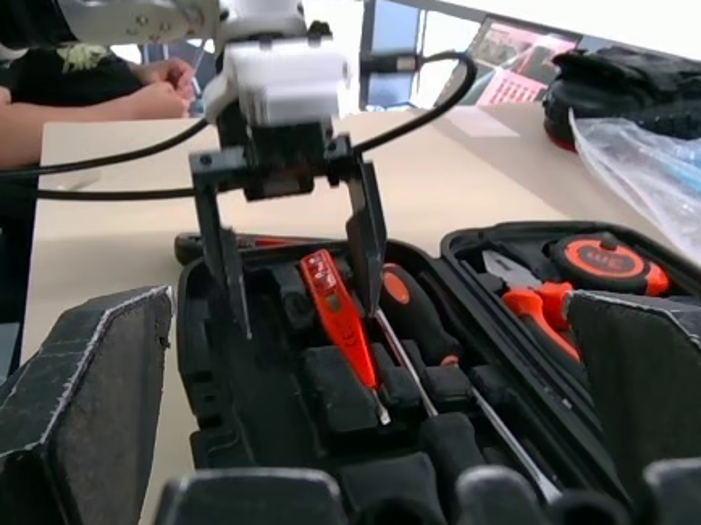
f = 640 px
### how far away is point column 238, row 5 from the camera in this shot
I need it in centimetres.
28.0

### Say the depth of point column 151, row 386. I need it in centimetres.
9.0

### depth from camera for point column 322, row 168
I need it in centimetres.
29.8

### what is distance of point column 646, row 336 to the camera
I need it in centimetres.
8.0

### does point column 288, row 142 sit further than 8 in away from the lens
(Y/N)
Y

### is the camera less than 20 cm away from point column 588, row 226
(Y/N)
N

